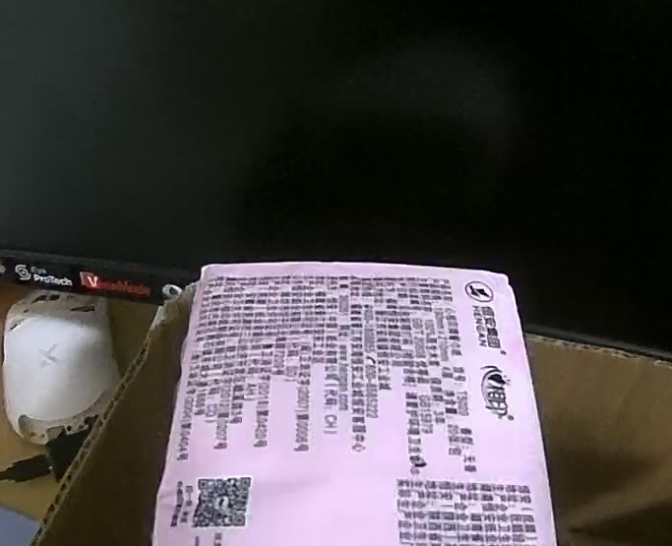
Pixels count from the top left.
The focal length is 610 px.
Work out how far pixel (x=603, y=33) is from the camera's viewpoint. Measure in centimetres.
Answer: 13.1 centimetres
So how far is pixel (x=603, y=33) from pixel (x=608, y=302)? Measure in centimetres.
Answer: 8.6 centimetres
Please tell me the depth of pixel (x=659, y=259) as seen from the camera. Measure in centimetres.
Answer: 16.5 centimetres
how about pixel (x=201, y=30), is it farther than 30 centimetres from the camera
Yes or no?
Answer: no
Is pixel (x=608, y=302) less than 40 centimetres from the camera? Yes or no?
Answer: yes
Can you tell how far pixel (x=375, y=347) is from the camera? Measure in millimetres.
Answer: 108 millimetres
